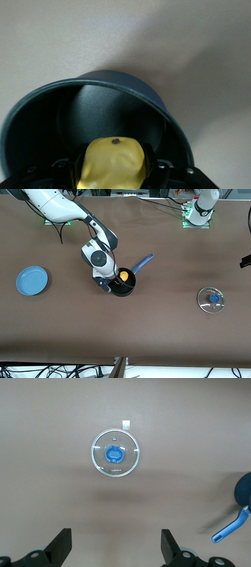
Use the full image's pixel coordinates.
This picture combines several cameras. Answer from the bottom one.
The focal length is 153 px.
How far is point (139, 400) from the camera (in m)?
0.517
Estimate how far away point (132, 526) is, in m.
0.612
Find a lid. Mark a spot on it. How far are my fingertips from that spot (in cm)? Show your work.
Where the fingertips would meet: at (117, 531), depth ≈ 16.4 cm
Lid: at (115, 454), depth ≈ 50.1 cm
Ahead = object depth − fingertip depth = 50.1 − 16.4 = 33.7 cm
Right of the fingertips ≈ -2.7 cm
Down from the fingertips ≈ -12.8 cm
Total distance = √(ahead² + right² + down²) = √(33.7² + (-2.7)² + (-12.8)²) = 36.1 cm
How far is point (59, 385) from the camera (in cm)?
50.0
